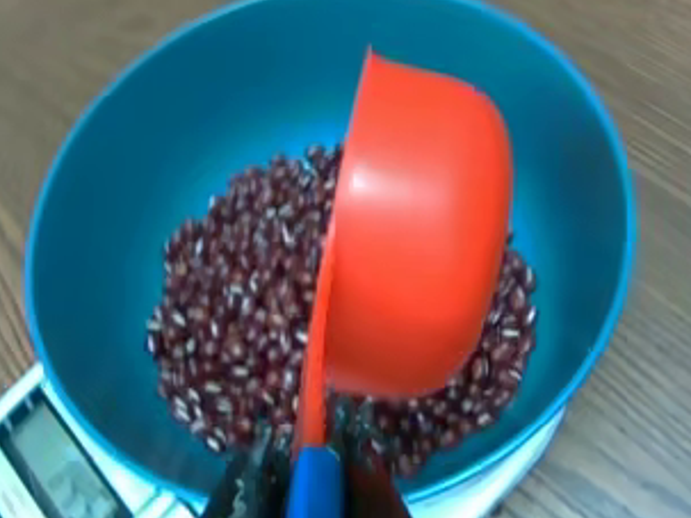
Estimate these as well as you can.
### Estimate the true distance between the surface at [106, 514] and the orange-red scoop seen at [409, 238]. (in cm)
Roughly 19.6 cm

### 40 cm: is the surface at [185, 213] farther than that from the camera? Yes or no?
No

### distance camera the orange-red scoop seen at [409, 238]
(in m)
Roughly 0.111 m

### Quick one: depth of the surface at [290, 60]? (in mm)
Roughly 262 mm

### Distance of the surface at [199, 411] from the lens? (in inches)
Roughly 9.0 in

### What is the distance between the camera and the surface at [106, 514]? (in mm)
Roughly 258 mm

